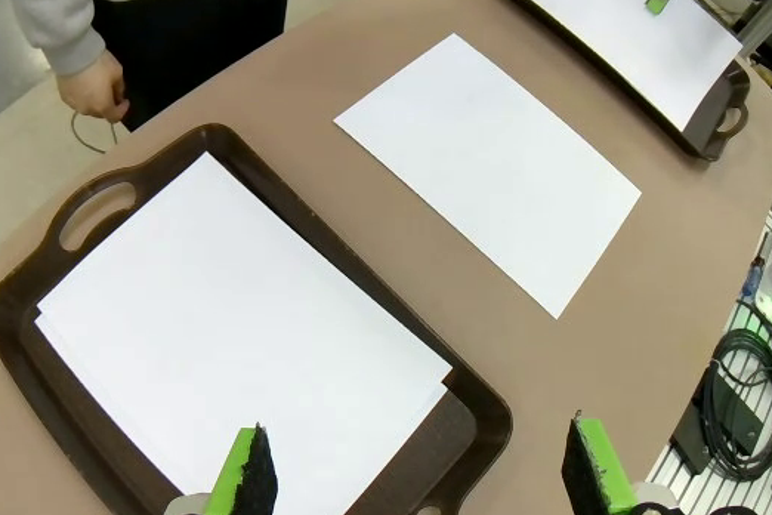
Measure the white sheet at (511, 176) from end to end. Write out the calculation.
True span ≈ 29.6 cm
Edge pixels: (396, 74), (600, 256)
Apparent span = √((600 - 396)² + (256 - 74)²) = 273 px
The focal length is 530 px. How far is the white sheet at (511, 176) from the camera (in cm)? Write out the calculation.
Distance from the camera = focal length · true span / apparent span = 530 · 29.6 / 273 = 57.5 cm
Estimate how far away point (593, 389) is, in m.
0.485
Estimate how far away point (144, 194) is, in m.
0.439
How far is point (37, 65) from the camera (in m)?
1.430
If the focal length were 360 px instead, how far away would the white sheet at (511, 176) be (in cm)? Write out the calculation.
Distance from the camera = focal length · true span / apparent span = 360 · 29.6 / 273 = 39.0 cm
